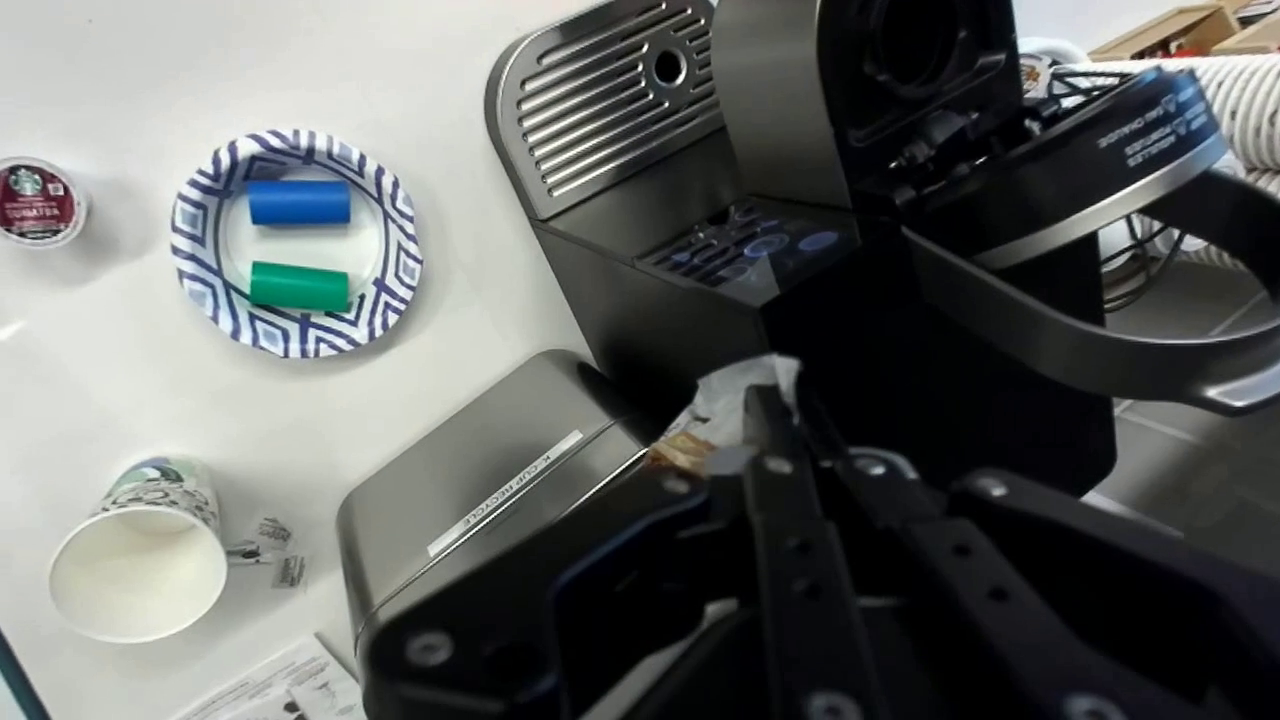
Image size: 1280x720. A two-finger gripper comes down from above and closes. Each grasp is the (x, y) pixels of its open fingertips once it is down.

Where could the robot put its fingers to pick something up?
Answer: [[166, 257], [316, 240]]

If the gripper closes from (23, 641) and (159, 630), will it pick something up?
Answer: No

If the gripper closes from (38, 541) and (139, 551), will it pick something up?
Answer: Yes

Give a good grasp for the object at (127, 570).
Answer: [[63, 510], [239, 512]]

